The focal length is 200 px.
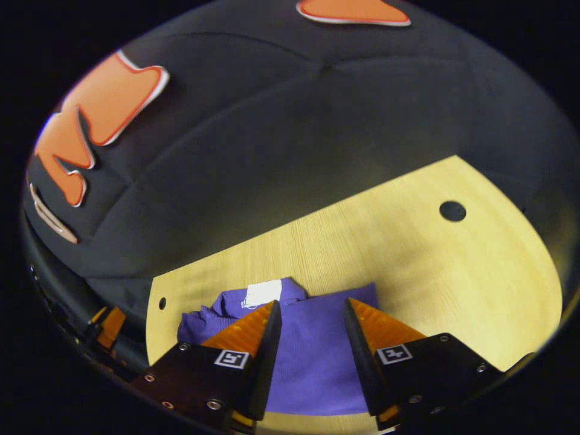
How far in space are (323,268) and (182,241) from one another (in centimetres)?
32.4

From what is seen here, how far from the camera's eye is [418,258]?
253mm

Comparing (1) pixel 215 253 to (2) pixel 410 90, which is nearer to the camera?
(2) pixel 410 90

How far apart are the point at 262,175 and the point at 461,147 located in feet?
1.518

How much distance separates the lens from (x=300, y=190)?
34.7 cm

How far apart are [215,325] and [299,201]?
341 millimetres

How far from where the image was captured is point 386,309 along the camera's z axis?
0.229 meters

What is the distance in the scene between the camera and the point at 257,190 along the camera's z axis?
32.2 cm

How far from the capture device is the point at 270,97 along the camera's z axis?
0.184 metres

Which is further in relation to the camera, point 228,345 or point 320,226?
point 320,226

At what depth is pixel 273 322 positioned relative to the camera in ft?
0.364

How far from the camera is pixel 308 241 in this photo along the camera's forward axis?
15.19 inches

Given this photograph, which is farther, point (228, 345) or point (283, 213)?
point (283, 213)

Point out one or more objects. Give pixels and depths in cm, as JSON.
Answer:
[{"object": "table", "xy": [430, 272], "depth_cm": 22.8}, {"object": "garment", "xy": [309, 356], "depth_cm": 22.1}]

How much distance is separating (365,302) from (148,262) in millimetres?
579

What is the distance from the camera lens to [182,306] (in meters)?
0.427

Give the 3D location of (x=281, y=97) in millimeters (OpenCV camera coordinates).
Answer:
(-13, -159, 187)

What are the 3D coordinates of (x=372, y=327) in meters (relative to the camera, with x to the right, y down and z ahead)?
(0.048, 0.074, 0.090)
